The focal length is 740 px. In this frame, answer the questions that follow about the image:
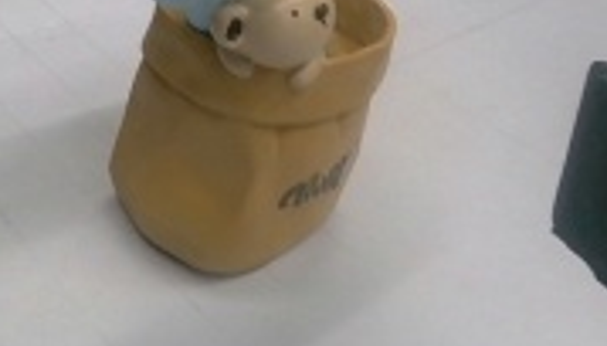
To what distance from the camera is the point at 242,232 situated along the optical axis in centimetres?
22.3

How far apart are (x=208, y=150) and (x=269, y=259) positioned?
0.049m

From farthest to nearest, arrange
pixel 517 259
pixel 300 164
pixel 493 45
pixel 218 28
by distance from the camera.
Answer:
pixel 493 45, pixel 517 259, pixel 300 164, pixel 218 28

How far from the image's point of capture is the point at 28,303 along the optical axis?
0.687ft

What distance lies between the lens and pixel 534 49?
1.392ft

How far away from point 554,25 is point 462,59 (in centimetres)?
9.1

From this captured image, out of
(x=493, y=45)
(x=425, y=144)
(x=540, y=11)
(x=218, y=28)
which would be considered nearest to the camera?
(x=218, y=28)

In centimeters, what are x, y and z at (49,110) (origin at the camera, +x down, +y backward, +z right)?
(-2.5, -28.0, -10.1)

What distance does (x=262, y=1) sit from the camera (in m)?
0.177

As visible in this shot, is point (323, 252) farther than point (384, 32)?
Yes

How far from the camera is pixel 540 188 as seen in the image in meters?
0.322

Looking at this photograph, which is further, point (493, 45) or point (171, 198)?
point (493, 45)

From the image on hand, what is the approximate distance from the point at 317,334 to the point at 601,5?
0.356m

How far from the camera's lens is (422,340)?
241 mm

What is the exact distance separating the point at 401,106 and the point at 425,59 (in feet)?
0.169

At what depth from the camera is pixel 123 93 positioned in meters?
0.303

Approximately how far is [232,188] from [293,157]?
2.0 cm

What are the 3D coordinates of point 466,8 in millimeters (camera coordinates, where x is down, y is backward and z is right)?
(-96, -448, 92)

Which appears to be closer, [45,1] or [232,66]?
[232,66]

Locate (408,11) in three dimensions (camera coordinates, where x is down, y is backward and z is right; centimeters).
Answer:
(-9.1, -42.9, 5.7)

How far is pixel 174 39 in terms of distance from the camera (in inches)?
7.85

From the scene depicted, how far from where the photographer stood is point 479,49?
0.410 metres

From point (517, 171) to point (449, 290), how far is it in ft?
0.285
